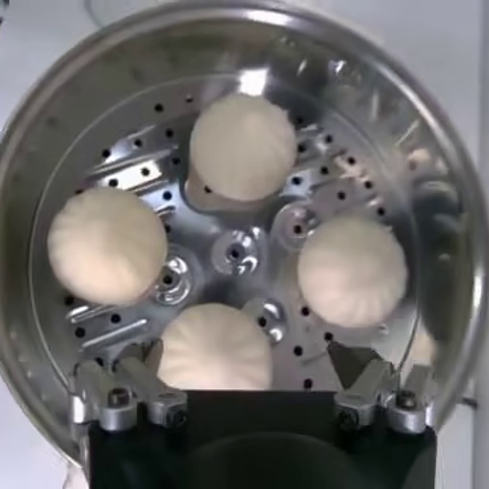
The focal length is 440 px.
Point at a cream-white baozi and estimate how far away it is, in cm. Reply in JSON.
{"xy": [108, 245], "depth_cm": 26.3}
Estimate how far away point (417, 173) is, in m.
0.30
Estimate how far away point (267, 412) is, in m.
0.15
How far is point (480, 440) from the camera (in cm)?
44.7
